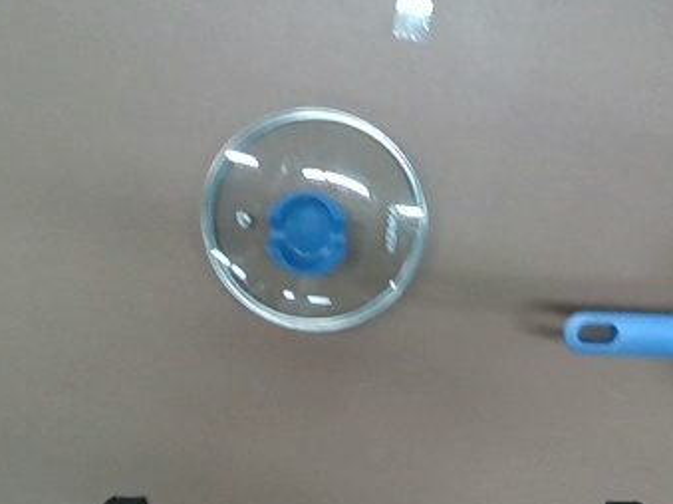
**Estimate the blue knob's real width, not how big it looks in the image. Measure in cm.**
around 5.3 centimeters

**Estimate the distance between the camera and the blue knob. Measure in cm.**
around 54.3 centimeters

